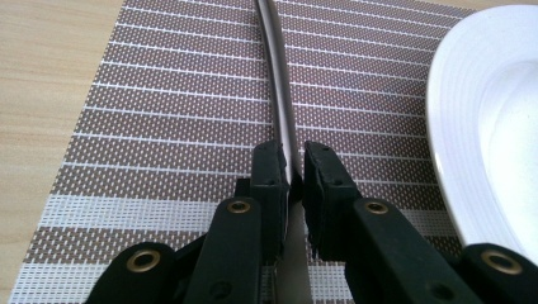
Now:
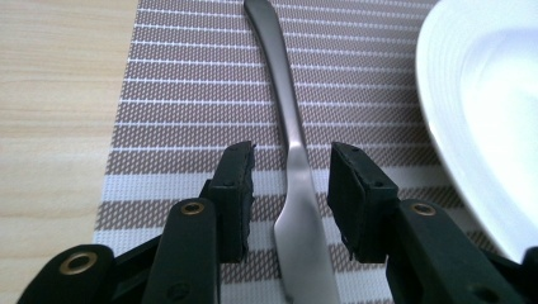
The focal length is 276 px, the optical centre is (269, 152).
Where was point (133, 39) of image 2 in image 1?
[112, 40]
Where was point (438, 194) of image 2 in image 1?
[443, 246]
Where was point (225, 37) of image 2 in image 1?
[215, 44]
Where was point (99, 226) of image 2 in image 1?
[29, 257]
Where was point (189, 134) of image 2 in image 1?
[158, 153]
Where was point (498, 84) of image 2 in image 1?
[521, 120]
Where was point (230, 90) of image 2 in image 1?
[212, 104]
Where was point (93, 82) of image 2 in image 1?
[57, 84]
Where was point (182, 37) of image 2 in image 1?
[167, 41]
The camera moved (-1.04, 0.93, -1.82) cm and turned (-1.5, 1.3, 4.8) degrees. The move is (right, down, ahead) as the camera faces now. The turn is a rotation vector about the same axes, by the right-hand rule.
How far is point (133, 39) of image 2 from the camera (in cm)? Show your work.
Same point in image 1: (112, 40)
Lens distortion: small
Without the rotation = (112, 40) rotated by (1.5, -1.3, -4.8) degrees = (92, 44)
Disparity in x = 92 − 133 = -41 px
Pixels from centre = 92 − 269 = -177 px
Depth = (focal length × move right − pixels from centre × move ahead) / disparity = (276 × (-1.04) − (-177) × (-1.82)) / (-41) = (-287.04 − 322.14) / (-41) = -609.18 / (-41) = 14.9 cm
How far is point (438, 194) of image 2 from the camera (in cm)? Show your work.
Same point in image 1: (443, 246)
Lens distortion: small
Without the rotation = (443, 246) rotated by (1.5, -1.3, -4.8) degrees = (440, 223)
Disparity in y = 223 − 194 = 29 px
Pixels from centre = 223 − 152 = 71 px
Depth = (focal length × move down − pixels from centre × move ahead) / disparity = (276 × 0.93 − 71 × (-1.82)) / 29 = (256.68 − (-129.22)) / 29 = 385.9 / 29 = 13.3 cm
